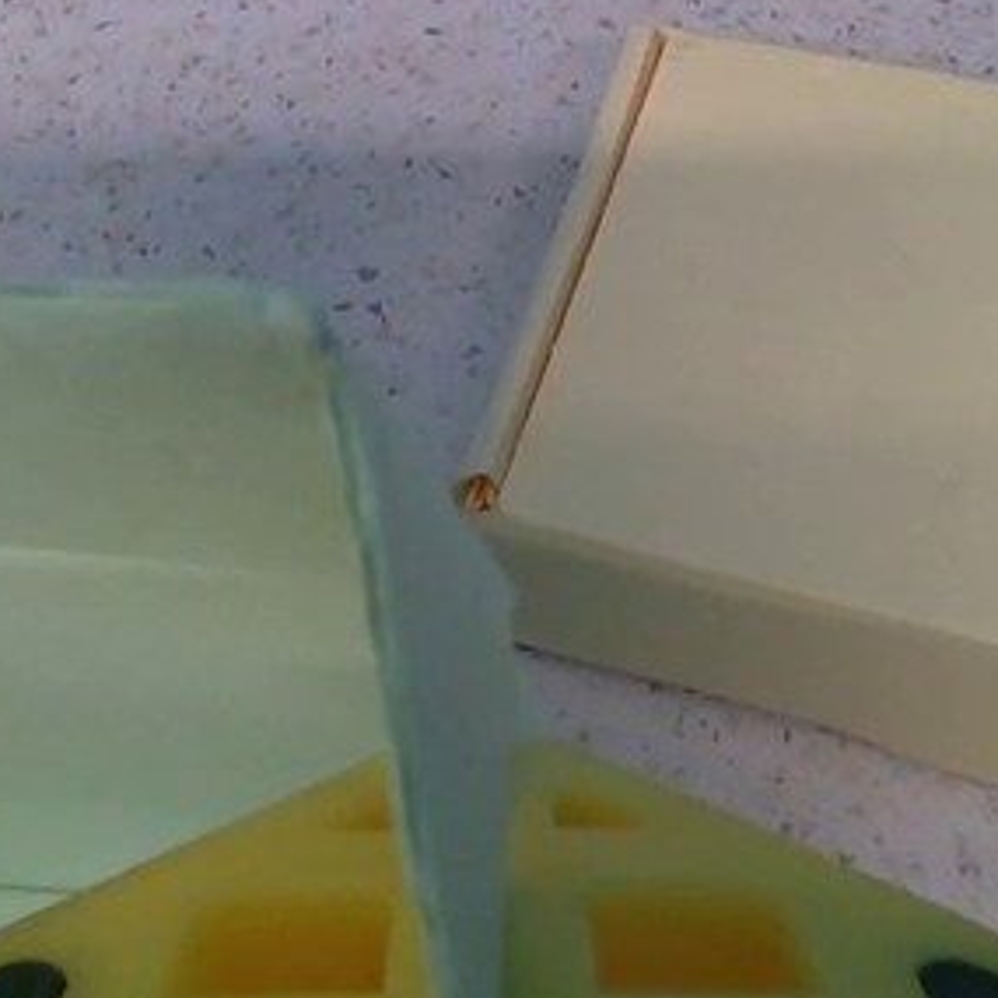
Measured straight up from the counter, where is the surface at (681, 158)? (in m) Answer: About 0.041 meters.
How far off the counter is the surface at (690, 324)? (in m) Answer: About 0.041 meters.
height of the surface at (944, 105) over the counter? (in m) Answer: About 0.042 meters.
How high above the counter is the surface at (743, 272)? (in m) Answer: About 0.041 meters.
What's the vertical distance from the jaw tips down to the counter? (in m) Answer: About 0.126 meters.
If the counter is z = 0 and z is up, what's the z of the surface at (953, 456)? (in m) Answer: About 0.041 meters.
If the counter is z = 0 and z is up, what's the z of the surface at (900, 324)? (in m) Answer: About 0.042 meters.
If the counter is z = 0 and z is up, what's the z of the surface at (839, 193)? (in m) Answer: About 0.041 meters.
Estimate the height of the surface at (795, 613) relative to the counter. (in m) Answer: About 0.037 meters.
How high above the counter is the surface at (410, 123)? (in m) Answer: About 0.000 meters.
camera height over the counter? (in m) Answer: About 0.222 meters.
